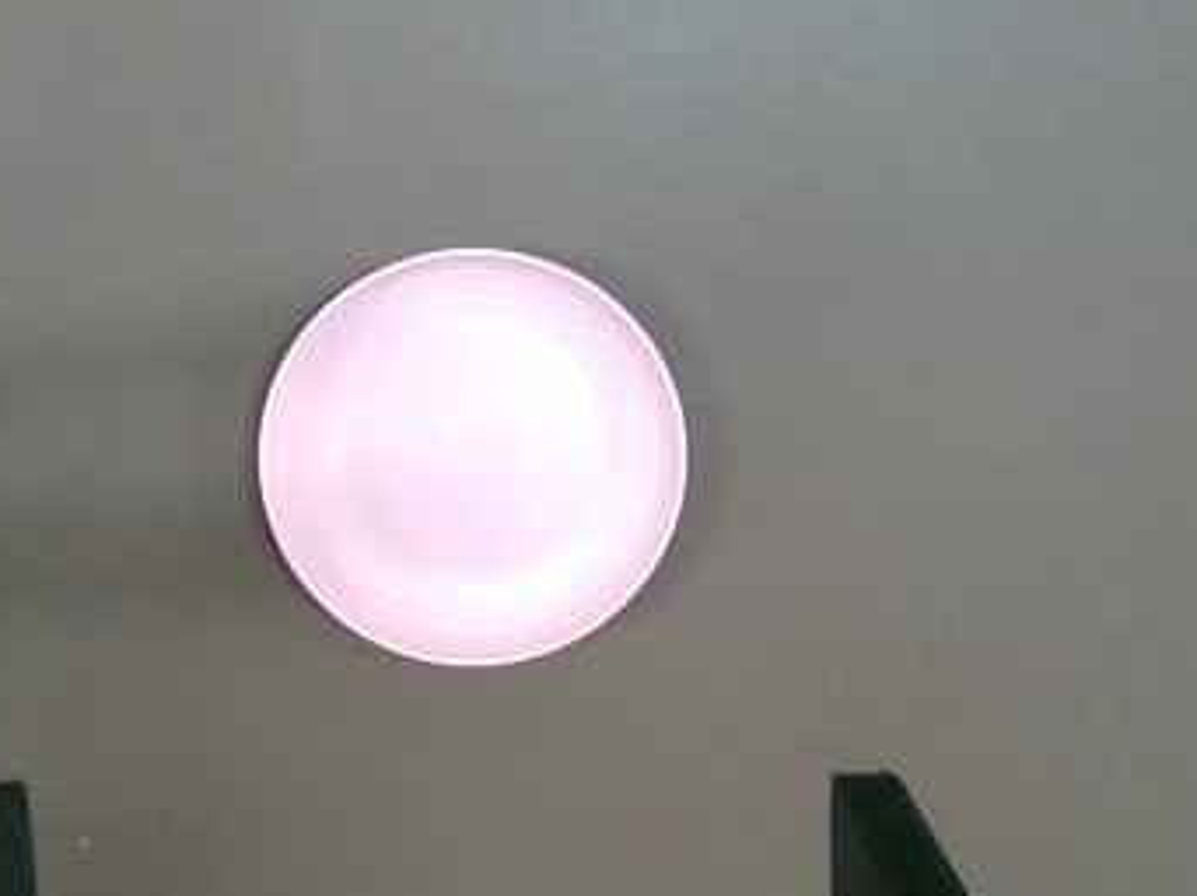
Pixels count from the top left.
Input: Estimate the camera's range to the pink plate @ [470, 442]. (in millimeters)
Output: 639 mm
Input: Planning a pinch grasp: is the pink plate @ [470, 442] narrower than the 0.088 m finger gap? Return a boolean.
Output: false
